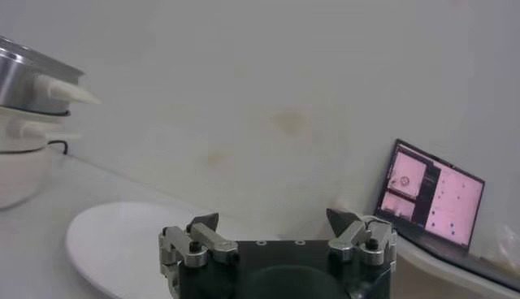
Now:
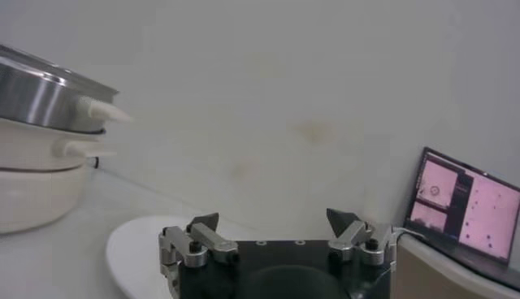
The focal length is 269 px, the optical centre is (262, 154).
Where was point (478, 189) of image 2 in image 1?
[444, 180]
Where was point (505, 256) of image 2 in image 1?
[466, 242]
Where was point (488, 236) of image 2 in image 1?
[452, 224]
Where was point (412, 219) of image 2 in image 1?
[382, 208]
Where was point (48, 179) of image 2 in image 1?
[3, 162]
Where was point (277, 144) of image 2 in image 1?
[253, 133]
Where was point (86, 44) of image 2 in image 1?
[52, 23]
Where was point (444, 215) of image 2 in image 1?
[413, 205]
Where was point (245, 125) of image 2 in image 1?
[222, 113]
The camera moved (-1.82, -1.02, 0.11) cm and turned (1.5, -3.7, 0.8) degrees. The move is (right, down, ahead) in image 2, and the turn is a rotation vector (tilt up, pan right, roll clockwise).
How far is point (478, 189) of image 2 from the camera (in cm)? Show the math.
In image 1: (444, 180)
Lens distortion: small
Without the rotation = (444, 180) rotated by (-1.5, 3.7, -0.8) degrees = (472, 186)
Parallax in x = 472 - 478 = -6 px, too small to triangulate
Depth ~ 79.6 cm
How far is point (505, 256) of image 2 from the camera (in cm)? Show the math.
In image 1: (466, 242)
Lens distortion: small
Without the rotation = (466, 242) rotated by (-1.5, 3.7, -0.8) degrees = (498, 252)
Parallax in x = 498 - 505 = -7 px, too small to triangulate
Depth ~ 78.7 cm
